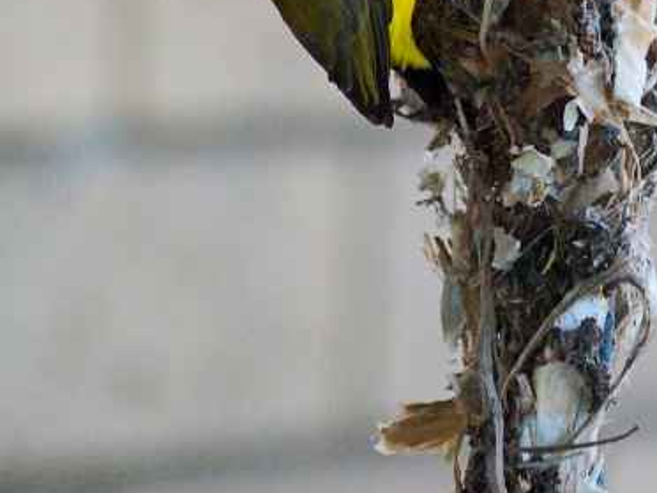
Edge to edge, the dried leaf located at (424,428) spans 1 cm.
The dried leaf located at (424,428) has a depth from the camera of 56 cm.
